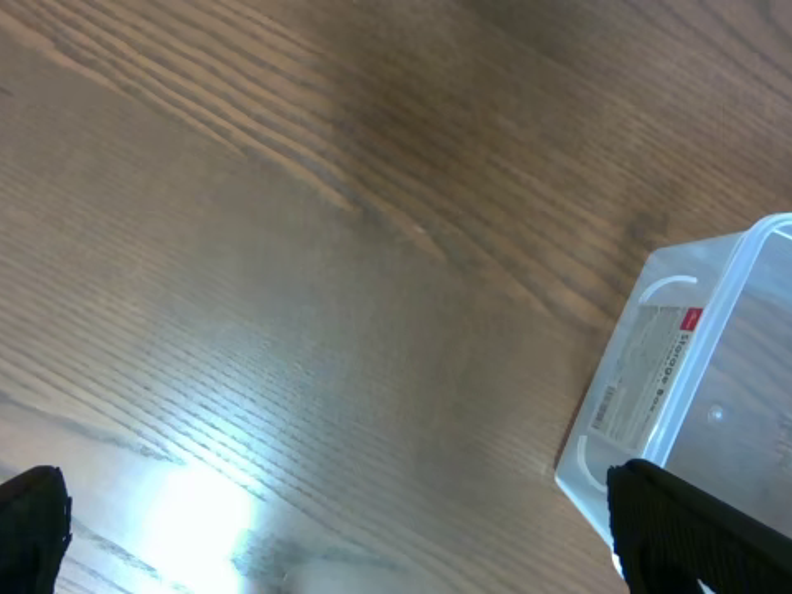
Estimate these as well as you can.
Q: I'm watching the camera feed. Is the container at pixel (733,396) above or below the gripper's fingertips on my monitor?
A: above
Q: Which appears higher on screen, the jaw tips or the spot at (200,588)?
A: the jaw tips
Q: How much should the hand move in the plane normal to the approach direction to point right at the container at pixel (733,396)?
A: 24.3 centimetres right; 13.6 centimetres down
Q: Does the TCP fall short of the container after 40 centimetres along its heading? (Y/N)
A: N
